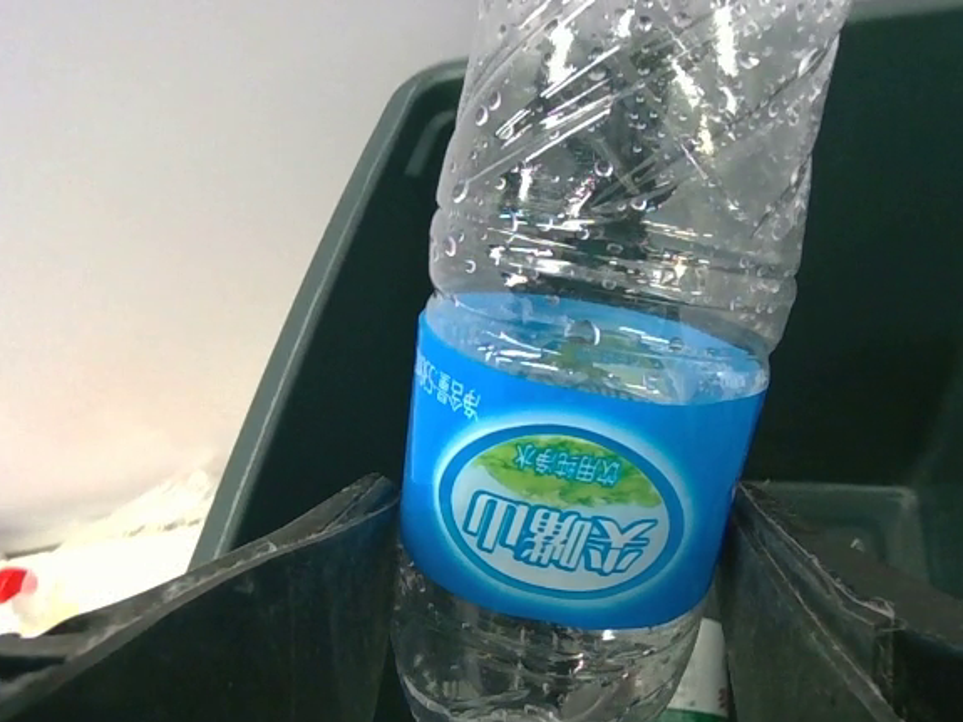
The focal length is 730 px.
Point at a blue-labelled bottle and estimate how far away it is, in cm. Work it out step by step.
Location: (620, 221)
Opposite edges: (416, 360), (756, 422)
Span in the image = √((756 - 416)² + (422 - 360)²) = 346 px
Actual span ≈ 5.3 cm
Distance from the camera = focal length · actual span / span in the image = 730 · 5.3 / 346 = 11.2 cm
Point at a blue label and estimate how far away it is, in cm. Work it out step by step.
Location: (566, 495)
Opposite edges: (409, 451), (724, 525)
Span in the image = √((724 - 409)² + (525 - 451)²) = 324 px
Actual span ≈ 5.1 cm
Distance from the camera = focal length · actual span / span in the image = 730 · 5.1 / 324 = 11.5 cm
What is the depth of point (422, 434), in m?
0.113
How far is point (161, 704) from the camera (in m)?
0.061
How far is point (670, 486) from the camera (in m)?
0.107
